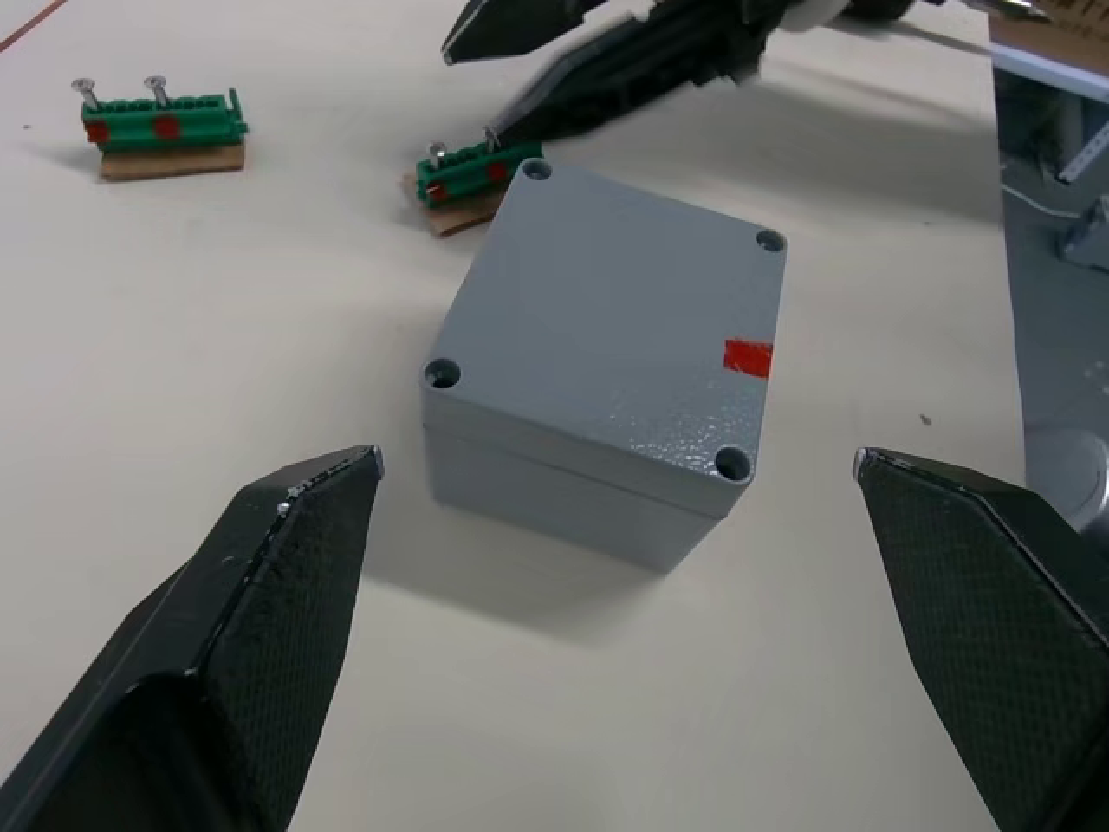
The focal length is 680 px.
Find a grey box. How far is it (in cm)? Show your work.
Location: (550, 501)
Edges: (552, 535), (662, 197)
Size in the image = √((662 − 552)² + (535 − 197)²) = 355 px
True size ≈ 9.2 cm
Distance from the camera = focal length × true size / size in the image = 680 × 9.2 / 355 = 17.6 cm
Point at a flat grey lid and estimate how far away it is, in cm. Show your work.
Location: (596, 312)
Edges: (463, 285), (766, 380)
Size in the image = √((766 − 463)² + (380 − 285)²) = 318 px
True size ≈ 7.1 cm
Distance from the camera = focal length × true size / size in the image = 680 × 7.1 / 318 = 15.2 cm
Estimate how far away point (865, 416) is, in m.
0.225
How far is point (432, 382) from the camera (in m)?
0.145
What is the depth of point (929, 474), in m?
0.083
